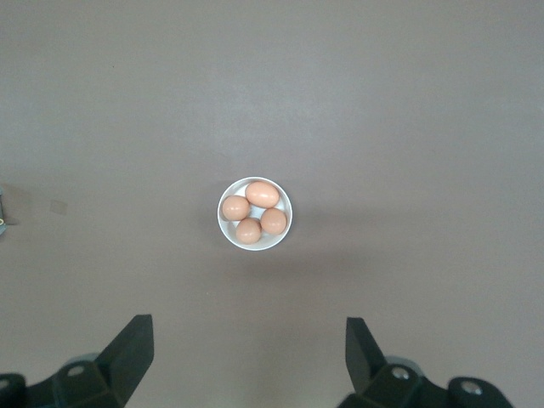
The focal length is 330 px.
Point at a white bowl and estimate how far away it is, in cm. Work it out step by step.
Position in the image: (236, 189)
Opposite edges: (218, 213), (291, 213)
Span in the image = 291 − 218 = 73 px
Physical span ≈ 12.0 cm
Depth = focal length × physical span / span in the image = 330 × 12.0 / 73 = 54.2 cm
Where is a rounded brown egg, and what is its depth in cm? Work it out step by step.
Position in the image: (273, 218)
Opposite edges: (262, 215), (284, 227)
Span in the image = √((284 − 262)² + (227 − 215)²) = 25 px
Physical span ≈ 4.2 cm
Depth = focal length × physical span / span in the image = 330 × 4.2 / 25 = 55.4 cm
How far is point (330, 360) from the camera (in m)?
0.613
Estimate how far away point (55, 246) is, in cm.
58.9
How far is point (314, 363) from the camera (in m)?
0.615
